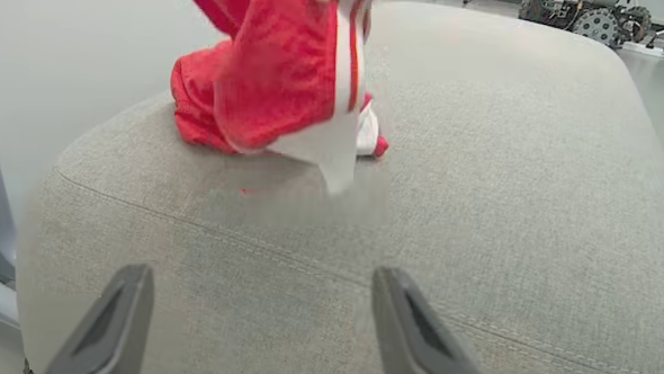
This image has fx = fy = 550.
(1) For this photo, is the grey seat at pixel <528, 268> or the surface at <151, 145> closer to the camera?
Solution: the grey seat at pixel <528, 268>
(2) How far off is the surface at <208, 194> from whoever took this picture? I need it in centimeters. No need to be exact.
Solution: roughly 41 cm
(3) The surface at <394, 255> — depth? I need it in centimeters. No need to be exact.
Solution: roughly 38 cm
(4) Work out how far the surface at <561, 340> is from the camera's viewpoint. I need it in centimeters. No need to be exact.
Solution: roughly 34 cm
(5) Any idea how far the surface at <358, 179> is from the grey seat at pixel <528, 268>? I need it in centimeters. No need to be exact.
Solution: roughly 14 cm
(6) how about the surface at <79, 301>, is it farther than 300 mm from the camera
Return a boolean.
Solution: true
